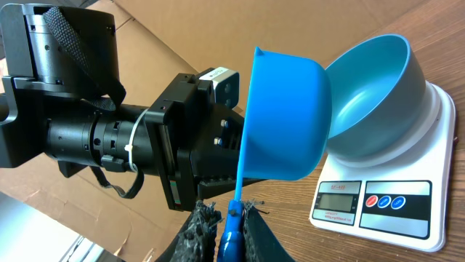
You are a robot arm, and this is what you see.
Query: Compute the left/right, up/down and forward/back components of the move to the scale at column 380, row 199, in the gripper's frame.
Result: Right by 16.4 centimetres / down by 10.5 centimetres / forward by 13.2 centimetres
